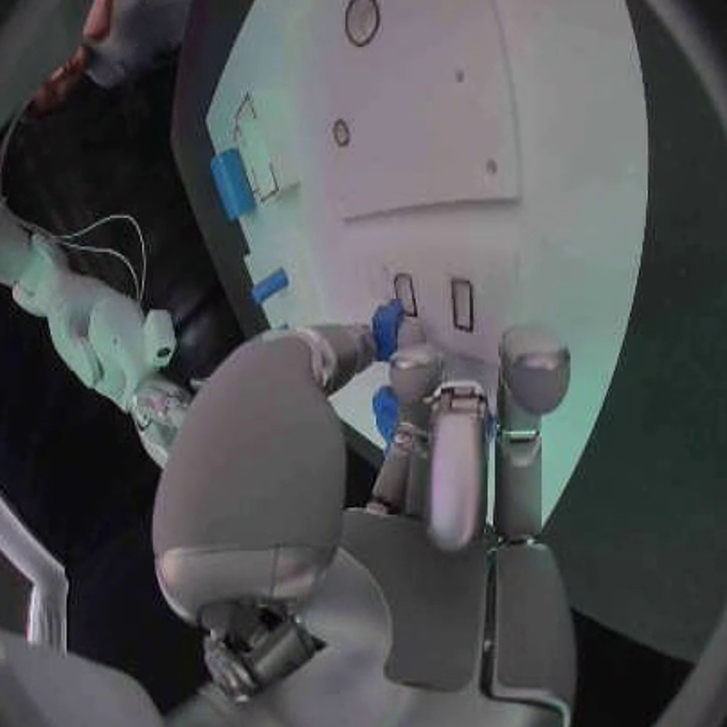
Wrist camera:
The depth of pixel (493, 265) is 100 mm.
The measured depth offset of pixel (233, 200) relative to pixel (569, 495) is 88 mm.
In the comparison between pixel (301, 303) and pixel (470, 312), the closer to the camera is pixel (470, 312).
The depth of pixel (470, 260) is 107 mm.
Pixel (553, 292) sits 88 mm from the camera.
